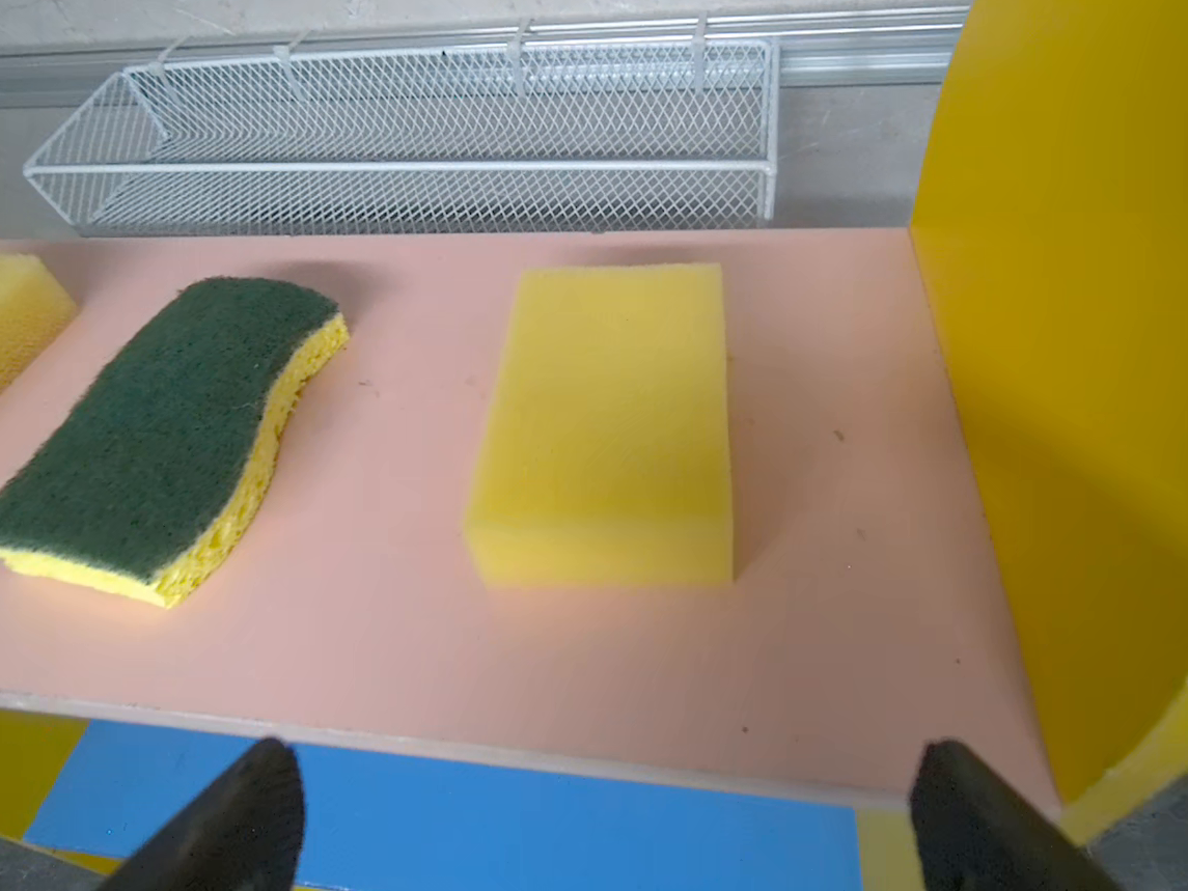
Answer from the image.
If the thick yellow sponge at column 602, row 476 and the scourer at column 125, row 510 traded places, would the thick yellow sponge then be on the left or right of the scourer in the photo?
left
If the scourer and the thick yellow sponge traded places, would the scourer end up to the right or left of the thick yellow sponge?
right
